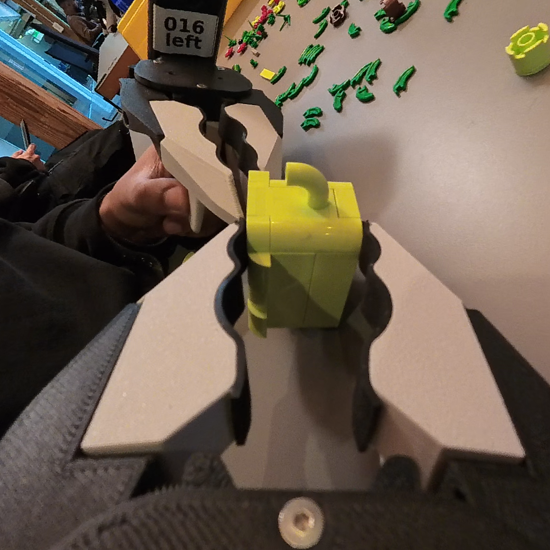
Looking through the camera, the spot at pixel x=296, y=178 is about 12.6 cm away.
The spot at pixel x=412, y=303 appears at a camera distance of 9.1 cm.
Of the spot at pixel x=407, y=351 and the spot at pixel x=299, y=308, the more distant from the viewpoint is the spot at pixel x=299, y=308.
Seen from the camera, of the spot at pixel x=217, y=255 and the spot at pixel x=459, y=209 the further one is the spot at pixel x=459, y=209.
